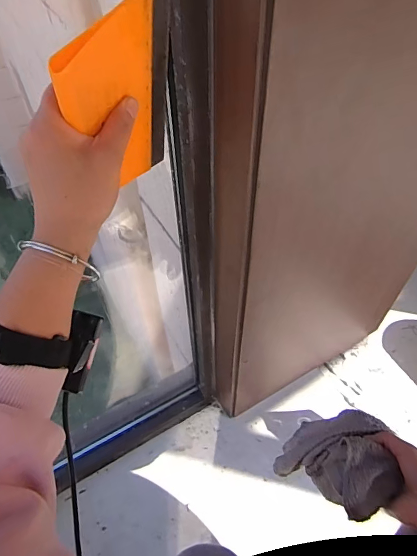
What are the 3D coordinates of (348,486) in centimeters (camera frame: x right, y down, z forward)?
(16.8, 25.0, 45.2)

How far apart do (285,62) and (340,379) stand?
828 mm

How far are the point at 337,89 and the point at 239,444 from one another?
0.745 metres

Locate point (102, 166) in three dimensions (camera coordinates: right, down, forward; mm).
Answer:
(-77, -81, 274)

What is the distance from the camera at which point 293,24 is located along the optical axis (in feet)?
0.907

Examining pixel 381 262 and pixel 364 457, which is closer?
pixel 364 457

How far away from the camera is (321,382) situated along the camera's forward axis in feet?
3.096

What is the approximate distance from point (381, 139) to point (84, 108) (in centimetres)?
33.8

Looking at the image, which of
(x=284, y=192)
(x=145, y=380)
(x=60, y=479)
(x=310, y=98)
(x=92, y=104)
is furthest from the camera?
(x=145, y=380)

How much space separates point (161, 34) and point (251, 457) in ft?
2.639

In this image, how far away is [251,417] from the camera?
0.887 meters

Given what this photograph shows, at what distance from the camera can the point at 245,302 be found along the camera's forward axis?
1.729 feet

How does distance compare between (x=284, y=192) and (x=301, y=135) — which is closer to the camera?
(x=301, y=135)

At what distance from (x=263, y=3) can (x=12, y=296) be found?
0.882 ft

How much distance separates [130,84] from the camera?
11.73 inches

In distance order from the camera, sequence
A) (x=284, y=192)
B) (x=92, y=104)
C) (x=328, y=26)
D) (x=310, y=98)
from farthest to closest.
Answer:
1. (x=284, y=192)
2. (x=310, y=98)
3. (x=328, y=26)
4. (x=92, y=104)

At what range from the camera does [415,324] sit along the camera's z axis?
5.482ft

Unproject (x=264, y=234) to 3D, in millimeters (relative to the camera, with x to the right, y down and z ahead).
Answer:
(65, -51, 440)

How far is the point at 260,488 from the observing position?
31.20 inches

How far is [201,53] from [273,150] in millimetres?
106

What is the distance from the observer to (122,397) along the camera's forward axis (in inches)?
36.57

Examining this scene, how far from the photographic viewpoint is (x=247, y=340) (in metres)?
0.631

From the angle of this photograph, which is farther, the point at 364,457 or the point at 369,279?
the point at 369,279
